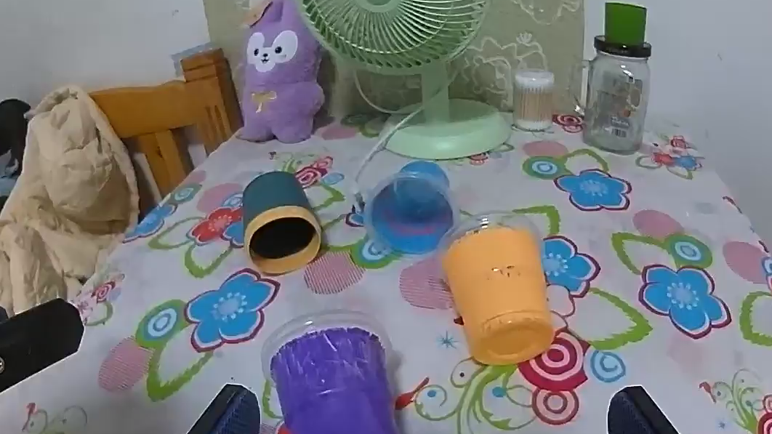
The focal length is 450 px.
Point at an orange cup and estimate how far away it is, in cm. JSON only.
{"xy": [502, 288], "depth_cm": 26.4}
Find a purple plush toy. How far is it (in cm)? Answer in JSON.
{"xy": [280, 73], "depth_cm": 55.7}
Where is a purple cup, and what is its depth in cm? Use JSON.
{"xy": [339, 411], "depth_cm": 20.1}
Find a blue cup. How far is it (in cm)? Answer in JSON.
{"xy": [411, 204], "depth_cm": 38.8}
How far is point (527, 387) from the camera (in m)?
0.270
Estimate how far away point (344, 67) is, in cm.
63.9
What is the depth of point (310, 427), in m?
0.199
